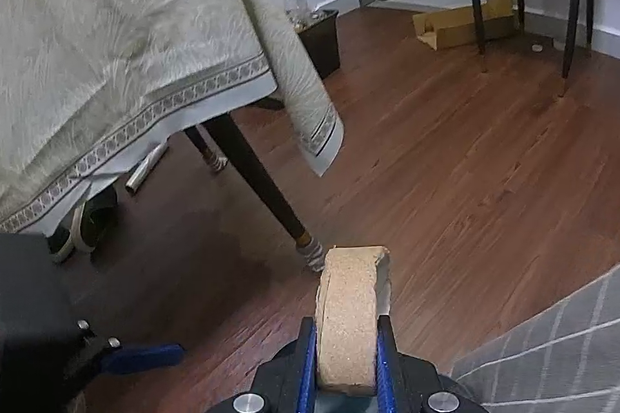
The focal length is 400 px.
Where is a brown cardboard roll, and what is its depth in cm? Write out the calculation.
Pixel: (354, 294)
Edges: (315, 316), (376, 321)
Span in pixels = √((376 - 315)² + (321 - 316)²) = 61 px
Physical span ≈ 1.8 cm
Distance from the camera = focal length × physical span / span in pixels = 400 × 1.8 / 61 = 11.8 cm
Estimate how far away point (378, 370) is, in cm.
9.9
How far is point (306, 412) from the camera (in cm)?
7.8
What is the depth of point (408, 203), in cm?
89.6
